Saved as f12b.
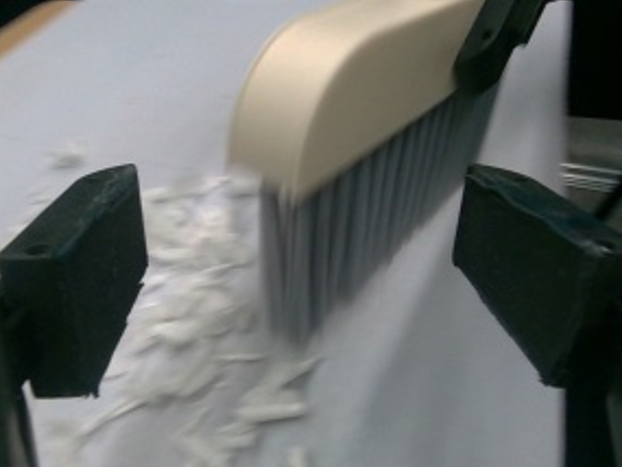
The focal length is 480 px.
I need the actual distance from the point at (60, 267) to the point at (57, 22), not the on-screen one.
~53.8 cm
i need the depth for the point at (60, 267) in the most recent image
~7.0 cm
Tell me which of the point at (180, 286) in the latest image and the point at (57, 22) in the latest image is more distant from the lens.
the point at (57, 22) in the latest image
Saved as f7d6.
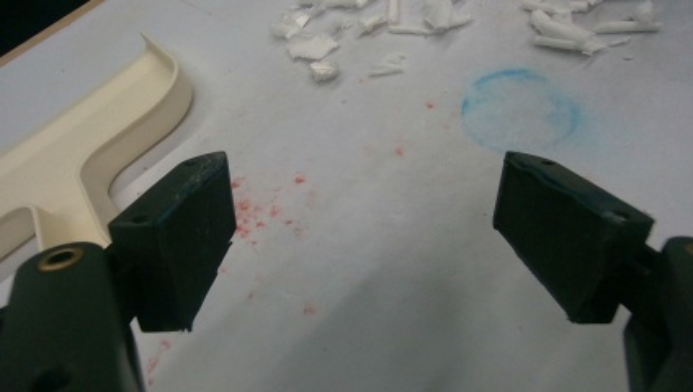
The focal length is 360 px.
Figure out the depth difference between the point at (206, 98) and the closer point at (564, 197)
~13.4 cm
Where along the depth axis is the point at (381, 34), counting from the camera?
~20.2 cm
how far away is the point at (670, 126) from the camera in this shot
~13.0 cm
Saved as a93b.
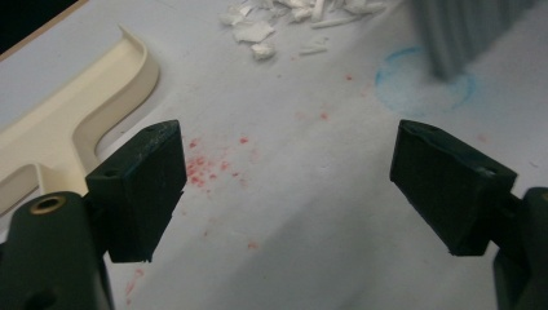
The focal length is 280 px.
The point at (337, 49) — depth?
~17.3 cm
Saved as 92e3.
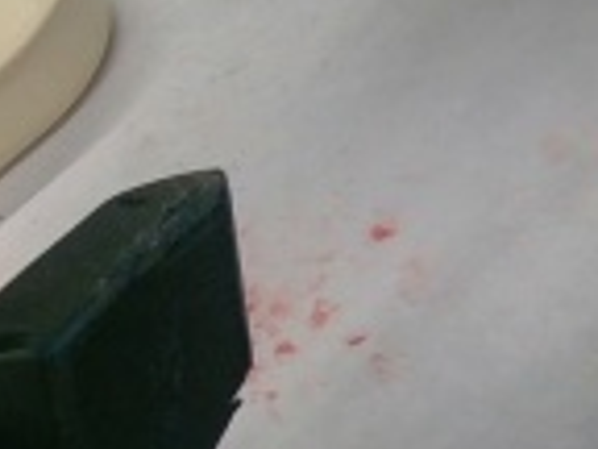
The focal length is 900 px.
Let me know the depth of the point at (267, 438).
~14.8 cm
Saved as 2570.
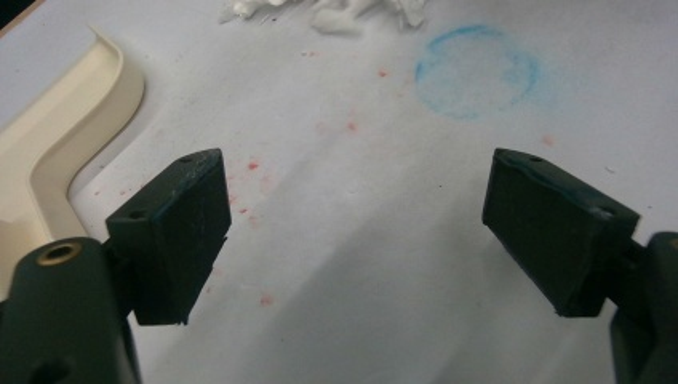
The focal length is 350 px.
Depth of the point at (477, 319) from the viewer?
~9.9 cm
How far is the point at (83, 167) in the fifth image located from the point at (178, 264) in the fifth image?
~16.2 cm
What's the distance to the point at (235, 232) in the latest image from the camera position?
~13.8 cm
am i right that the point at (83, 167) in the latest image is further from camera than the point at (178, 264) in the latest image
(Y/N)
Y
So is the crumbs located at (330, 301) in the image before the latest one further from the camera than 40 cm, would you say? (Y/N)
N
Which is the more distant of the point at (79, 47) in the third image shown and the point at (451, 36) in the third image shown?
the point at (79, 47) in the third image shown
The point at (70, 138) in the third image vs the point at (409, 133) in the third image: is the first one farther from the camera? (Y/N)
Y
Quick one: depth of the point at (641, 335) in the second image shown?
~6.4 cm
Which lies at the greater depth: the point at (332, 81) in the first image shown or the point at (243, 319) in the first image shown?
the point at (243, 319) in the first image shown
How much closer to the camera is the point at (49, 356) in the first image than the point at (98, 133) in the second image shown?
14.3 cm
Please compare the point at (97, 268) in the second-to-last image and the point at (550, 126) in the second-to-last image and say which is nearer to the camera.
the point at (97, 268) in the second-to-last image
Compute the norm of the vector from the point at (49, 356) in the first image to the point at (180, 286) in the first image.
~16.9 cm
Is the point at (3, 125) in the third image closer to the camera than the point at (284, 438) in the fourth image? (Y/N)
N
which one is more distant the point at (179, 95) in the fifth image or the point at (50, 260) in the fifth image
the point at (179, 95) in the fifth image
